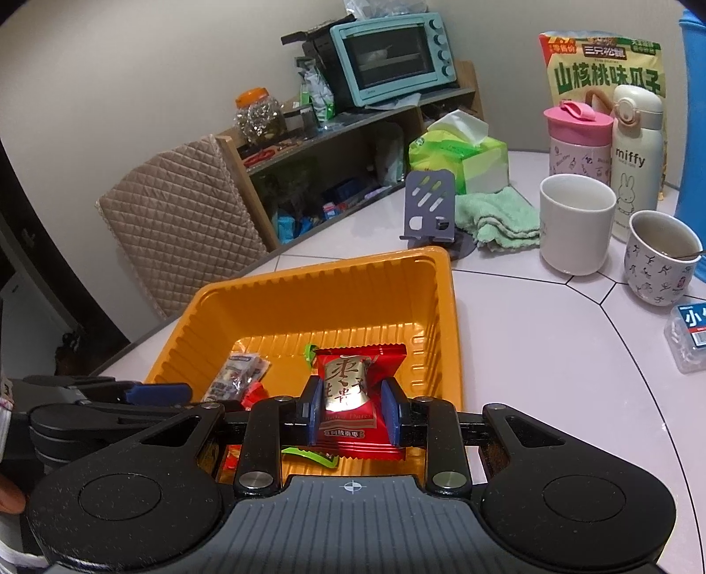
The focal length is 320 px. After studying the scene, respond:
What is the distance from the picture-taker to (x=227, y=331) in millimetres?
365

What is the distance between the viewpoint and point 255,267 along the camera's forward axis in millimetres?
495

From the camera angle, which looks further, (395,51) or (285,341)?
(395,51)

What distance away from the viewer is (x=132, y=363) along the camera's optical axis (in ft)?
1.36

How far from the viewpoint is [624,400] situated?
7.38 inches

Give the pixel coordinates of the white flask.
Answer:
(636, 145)

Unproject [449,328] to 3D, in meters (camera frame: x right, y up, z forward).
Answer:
(0.065, -0.015, 0.214)

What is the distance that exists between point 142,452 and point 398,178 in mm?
1221

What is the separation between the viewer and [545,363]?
24.1cm

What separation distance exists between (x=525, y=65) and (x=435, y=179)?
2.919 ft

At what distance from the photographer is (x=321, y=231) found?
51.5 centimetres

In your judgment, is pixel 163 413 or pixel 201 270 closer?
pixel 163 413

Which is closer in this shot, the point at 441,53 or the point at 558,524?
the point at 558,524

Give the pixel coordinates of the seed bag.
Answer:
(604, 66)

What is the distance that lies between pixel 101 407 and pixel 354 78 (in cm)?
106.5

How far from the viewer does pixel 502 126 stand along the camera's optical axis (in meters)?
1.00

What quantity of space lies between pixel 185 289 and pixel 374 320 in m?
0.89

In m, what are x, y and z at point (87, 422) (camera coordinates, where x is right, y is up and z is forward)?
(-0.120, -0.053, 0.107)

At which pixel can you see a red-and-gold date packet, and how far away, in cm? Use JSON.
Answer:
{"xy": [353, 397], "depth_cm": 12.9}

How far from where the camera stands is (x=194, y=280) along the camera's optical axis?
1002 millimetres
